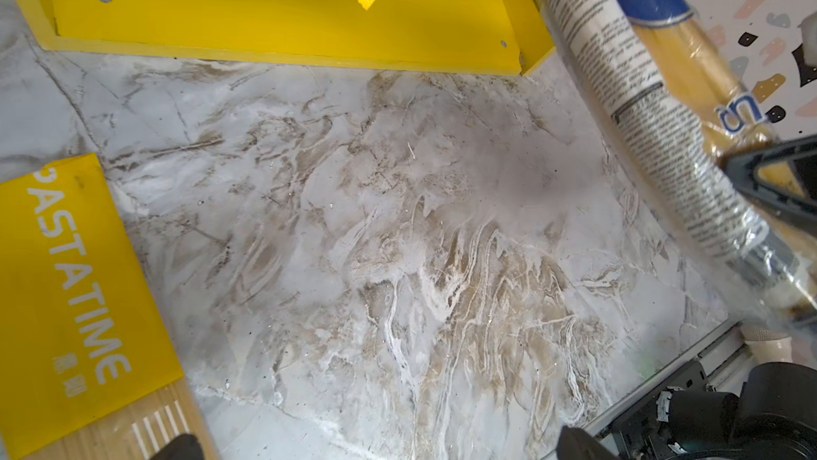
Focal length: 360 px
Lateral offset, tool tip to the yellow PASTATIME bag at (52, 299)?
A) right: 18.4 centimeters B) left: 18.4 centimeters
B

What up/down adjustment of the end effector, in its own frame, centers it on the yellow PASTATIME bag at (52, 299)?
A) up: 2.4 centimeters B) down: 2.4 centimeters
B

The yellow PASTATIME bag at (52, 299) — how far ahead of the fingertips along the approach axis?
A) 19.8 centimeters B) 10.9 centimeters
B

